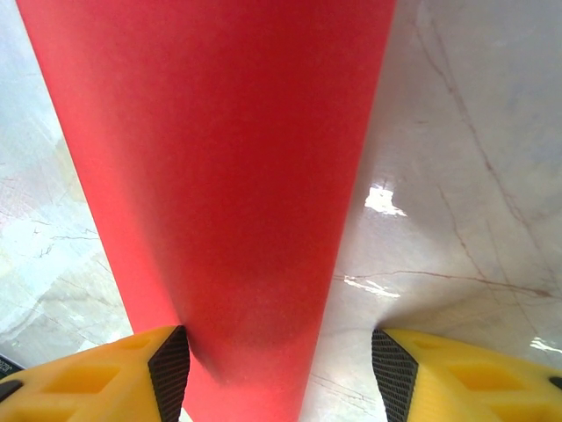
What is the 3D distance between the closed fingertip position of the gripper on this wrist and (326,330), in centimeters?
1.4

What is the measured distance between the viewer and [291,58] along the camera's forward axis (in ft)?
0.182

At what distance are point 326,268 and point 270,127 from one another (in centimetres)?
3.7

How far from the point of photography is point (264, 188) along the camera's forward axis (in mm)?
70

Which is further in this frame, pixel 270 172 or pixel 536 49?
pixel 270 172

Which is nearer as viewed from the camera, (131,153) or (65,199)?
(131,153)

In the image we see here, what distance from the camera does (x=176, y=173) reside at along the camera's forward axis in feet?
0.244

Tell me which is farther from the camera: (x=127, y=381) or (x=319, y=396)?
(x=319, y=396)

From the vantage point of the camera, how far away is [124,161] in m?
0.082

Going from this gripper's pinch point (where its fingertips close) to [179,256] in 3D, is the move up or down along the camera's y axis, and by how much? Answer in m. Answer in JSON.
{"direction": "up", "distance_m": 0.024}

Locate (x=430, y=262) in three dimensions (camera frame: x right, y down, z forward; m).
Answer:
(0.032, 0.010, 0.071)

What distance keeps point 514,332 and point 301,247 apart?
4.8 cm

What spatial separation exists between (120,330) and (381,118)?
16.3 cm

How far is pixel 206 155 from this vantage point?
69 millimetres

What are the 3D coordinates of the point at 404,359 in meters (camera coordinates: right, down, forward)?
(0.027, 0.031, 0.073)

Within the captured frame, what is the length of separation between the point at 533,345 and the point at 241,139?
0.074m

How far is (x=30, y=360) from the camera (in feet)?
1.019

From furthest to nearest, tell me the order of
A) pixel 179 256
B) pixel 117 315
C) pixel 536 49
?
pixel 117 315 → pixel 179 256 → pixel 536 49

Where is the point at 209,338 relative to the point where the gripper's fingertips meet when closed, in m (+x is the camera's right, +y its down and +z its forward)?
(-0.022, 0.003, 0.012)

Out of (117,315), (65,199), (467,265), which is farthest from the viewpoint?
(117,315)

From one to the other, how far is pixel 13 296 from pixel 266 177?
0.744 ft

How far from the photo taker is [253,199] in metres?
0.072

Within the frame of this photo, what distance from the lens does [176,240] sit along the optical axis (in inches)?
3.41

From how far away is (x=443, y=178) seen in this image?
0.197 feet

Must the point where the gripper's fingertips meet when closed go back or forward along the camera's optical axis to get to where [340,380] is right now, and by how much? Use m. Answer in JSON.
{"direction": "forward", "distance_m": 0.018}

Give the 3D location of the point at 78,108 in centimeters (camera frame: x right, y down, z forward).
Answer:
(-4.8, -2.5, 8.3)

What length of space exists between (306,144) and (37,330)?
0.859 ft
